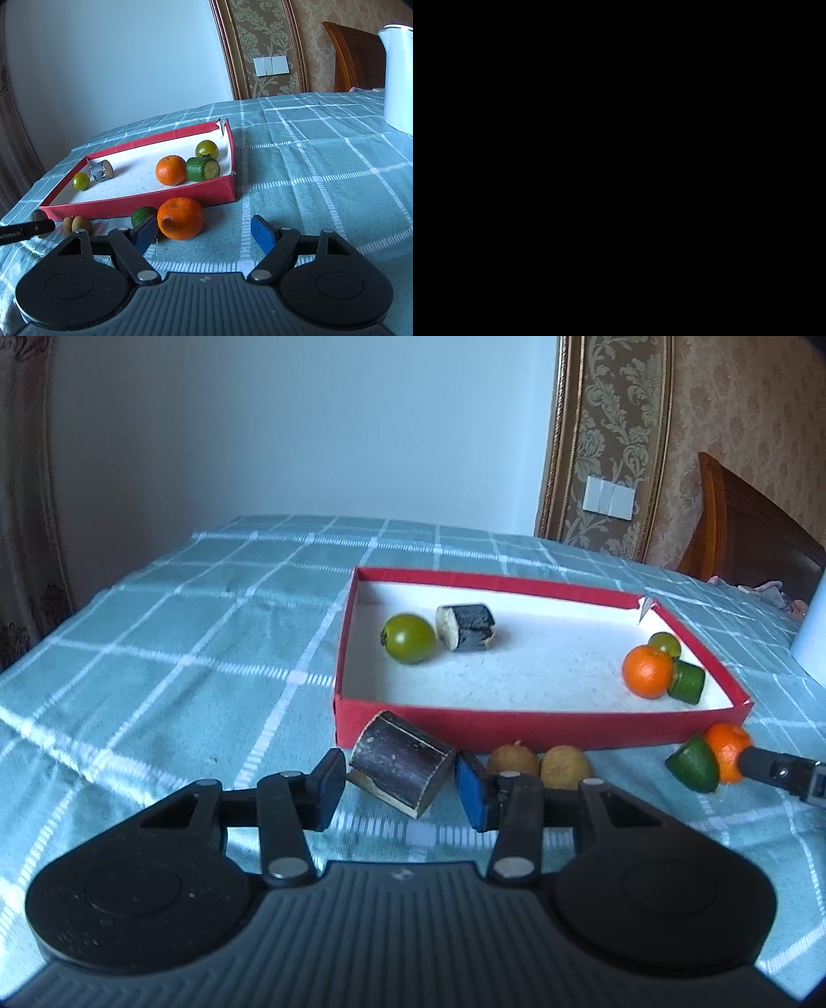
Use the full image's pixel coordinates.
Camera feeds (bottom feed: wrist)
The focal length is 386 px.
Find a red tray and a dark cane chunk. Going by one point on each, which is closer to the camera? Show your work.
Red tray: at (516, 731), depth ≈ 18.5 cm
Dark cane chunk: at (401, 775), depth ≈ 13.4 cm
Depths: 13.4 < 18.5
Closer to the camera: dark cane chunk
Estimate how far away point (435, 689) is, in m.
0.240
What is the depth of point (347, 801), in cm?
16.7
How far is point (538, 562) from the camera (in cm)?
50.3
